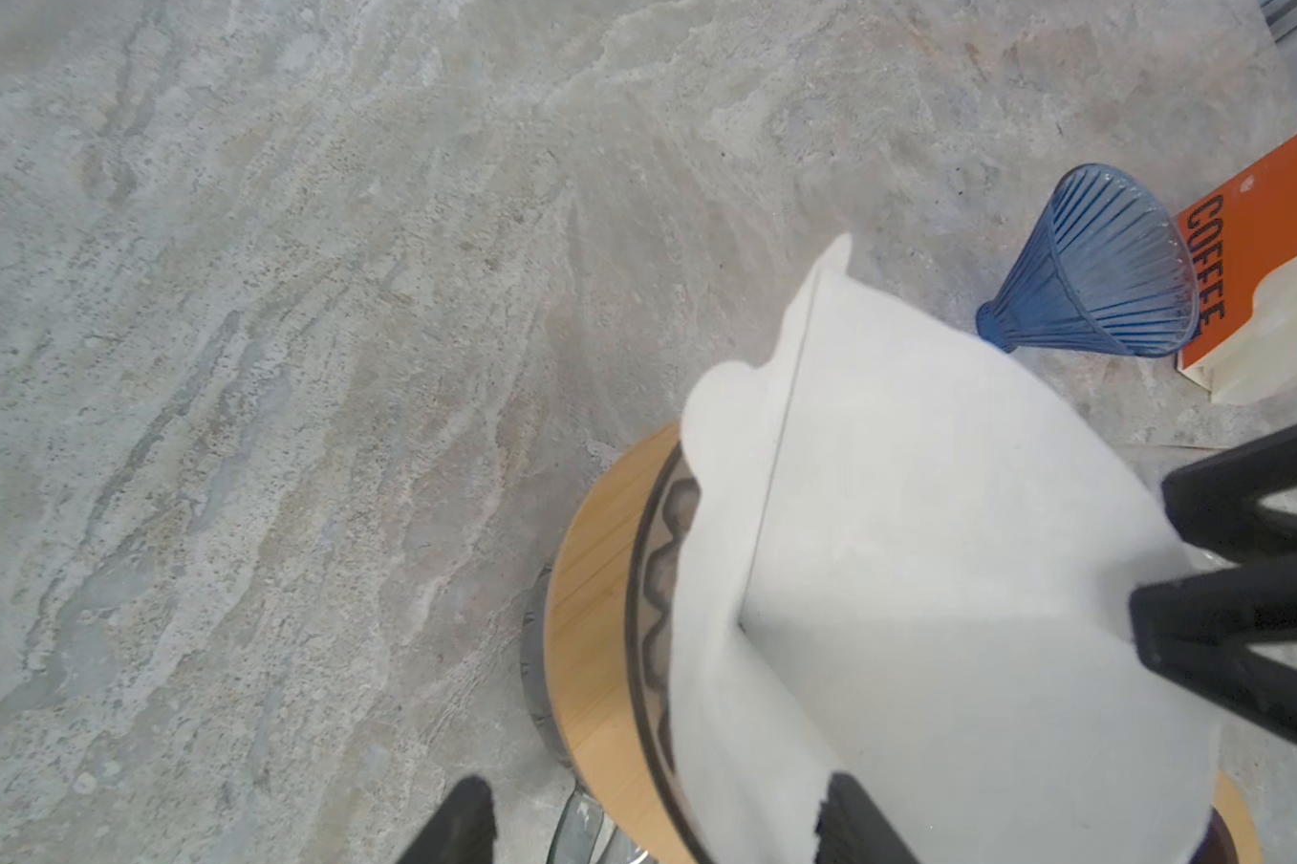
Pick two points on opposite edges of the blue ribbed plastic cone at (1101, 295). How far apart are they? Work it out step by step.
Physical size ≈ 9.2 cm
Edge pixels: (1068, 348), (1161, 203)
Apparent size = √((1161 - 1068)² + (348 - 203)²) = 172 px
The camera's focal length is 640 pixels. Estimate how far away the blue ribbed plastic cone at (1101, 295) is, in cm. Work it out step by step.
Depth = focal length × physical size / apparent size = 640 × 9.2 / 172 = 34.2 cm
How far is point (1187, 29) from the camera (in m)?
0.53
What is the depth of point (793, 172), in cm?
36.4
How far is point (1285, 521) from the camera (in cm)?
13.2
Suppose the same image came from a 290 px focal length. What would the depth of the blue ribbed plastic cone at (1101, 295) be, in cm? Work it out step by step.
Depth = focal length × physical size / apparent size = 290 × 9.2 / 172 = 15.5 cm
